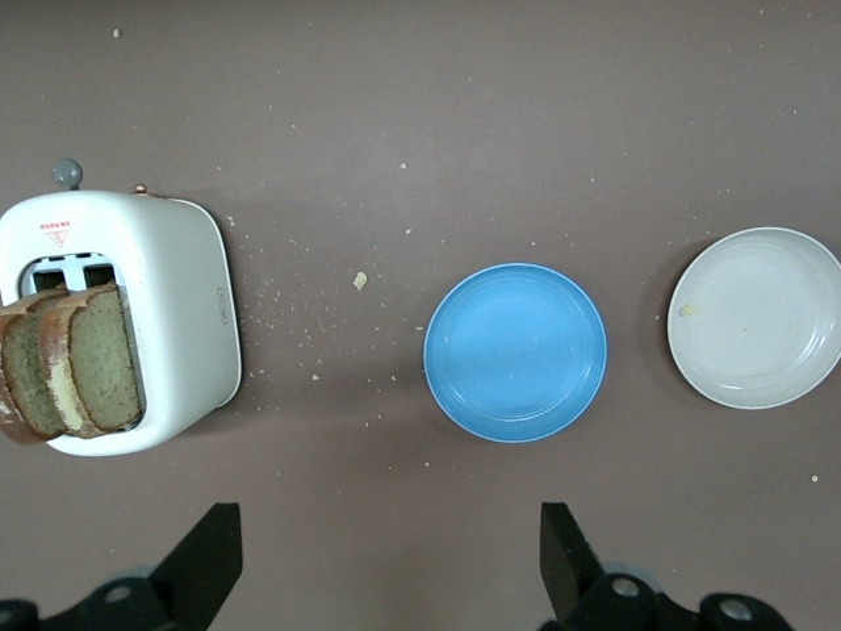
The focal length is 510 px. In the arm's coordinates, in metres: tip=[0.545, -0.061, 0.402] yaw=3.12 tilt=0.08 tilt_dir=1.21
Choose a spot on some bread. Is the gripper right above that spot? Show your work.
Bread: at (71, 375)
Spot straight below the gripper: (425, 315)
Offset right in the image ≈ -0.235 m
Offset up in the image ≈ -0.001 m
Image right, in the arm's axes = (cos(yaw), sin(yaw)) = (cos(3.12), sin(3.12)) = (-1.000, 0.022)
Image up, in the arm's axes = (-sin(yaw), cos(yaw)) = (-0.022, -1.000)
Move = offset right × image right + offset up × image up = -0.235 × (-1.000, 0.022) + (-0.001) × (-0.022, -1.000) = (0.235, -0.004) m
New position = tip + move = (0.545, -0.061) + (0.235, -0.004) = (0.780, -0.065) m
Length of the move = √(0.235² + (-0.004)²) = 0.235 m
Lined up (within 0.02 m)? 0.235 ≥ 0.02, so no
